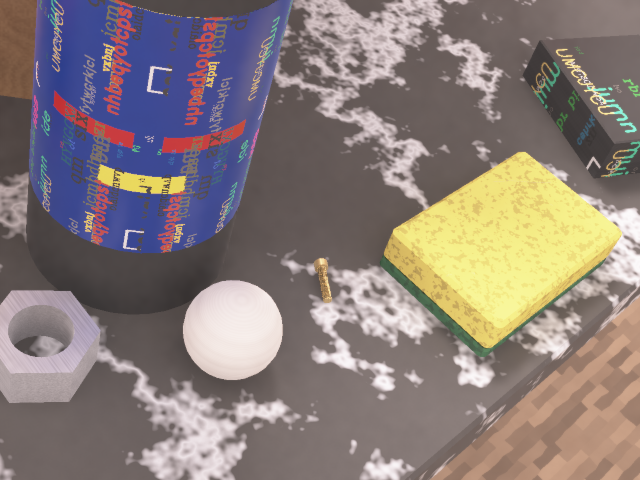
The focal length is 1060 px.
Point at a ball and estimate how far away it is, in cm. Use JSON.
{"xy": [232, 330], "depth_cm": 40.5}
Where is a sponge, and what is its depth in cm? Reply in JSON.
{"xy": [499, 251], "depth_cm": 48.4}
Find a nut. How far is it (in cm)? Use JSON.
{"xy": [52, 323], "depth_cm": 41.9}
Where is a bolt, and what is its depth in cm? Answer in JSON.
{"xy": [323, 278], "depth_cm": 47.5}
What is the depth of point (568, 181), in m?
0.568
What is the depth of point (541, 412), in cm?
135.3
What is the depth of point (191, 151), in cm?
37.8
